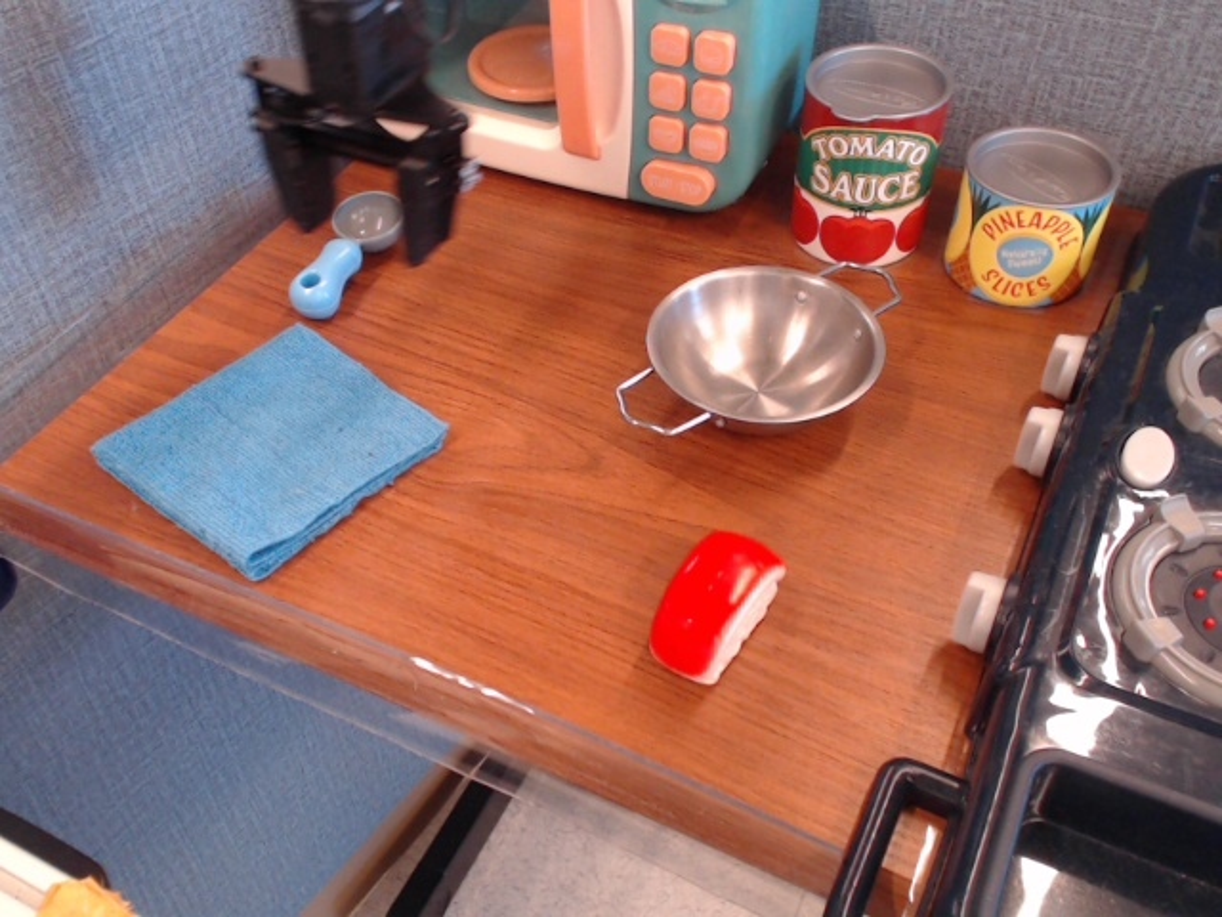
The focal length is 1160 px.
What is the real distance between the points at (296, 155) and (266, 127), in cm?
1.6
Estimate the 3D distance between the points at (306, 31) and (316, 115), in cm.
5.0
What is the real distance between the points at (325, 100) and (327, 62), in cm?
1.7
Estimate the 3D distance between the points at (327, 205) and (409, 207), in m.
0.064
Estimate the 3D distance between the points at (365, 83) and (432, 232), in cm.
6.3
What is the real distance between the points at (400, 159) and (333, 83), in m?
0.038
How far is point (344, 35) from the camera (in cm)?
42.1
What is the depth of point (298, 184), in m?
0.481
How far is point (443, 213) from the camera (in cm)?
48.4
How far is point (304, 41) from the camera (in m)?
0.430
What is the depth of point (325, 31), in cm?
42.3
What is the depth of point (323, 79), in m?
0.439
